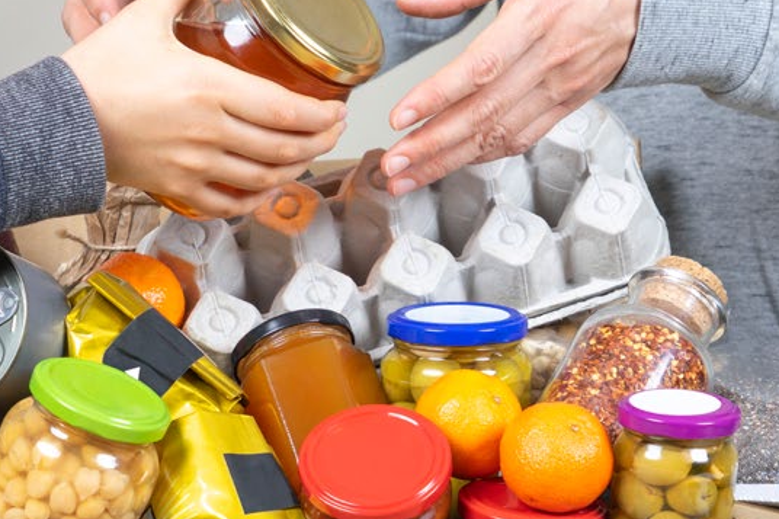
- the gray egg carton depth (from camera) (m): 1.255
- sensor-to-glass jar near (x=284, y=25) distance (m): 1.064
- farther of the spot at pixel (x=769, y=169) and the spot at pixel (x=510, y=51): spot at pixel (x=769, y=169)
- the gray egg carton near (x=428, y=240) / the glass jar near (x=284, y=25) distance (m): 0.231
